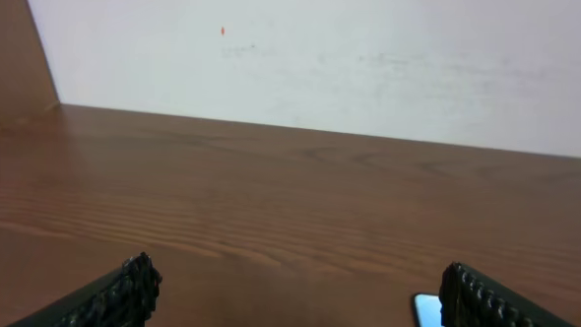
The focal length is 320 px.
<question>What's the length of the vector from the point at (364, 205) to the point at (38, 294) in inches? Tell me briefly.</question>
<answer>Around 13.8 inches, point to point.</answer>
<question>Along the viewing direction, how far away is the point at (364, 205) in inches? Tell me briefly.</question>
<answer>Maybe 16.5 inches.</answer>
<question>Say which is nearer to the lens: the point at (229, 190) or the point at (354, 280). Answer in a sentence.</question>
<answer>The point at (354, 280) is in front.</answer>
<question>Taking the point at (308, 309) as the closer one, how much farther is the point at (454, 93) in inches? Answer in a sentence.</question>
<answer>The point at (454, 93) is 11.0 inches farther back.</answer>
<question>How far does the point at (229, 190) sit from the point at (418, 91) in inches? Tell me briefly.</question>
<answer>roughly 14.7 inches</answer>
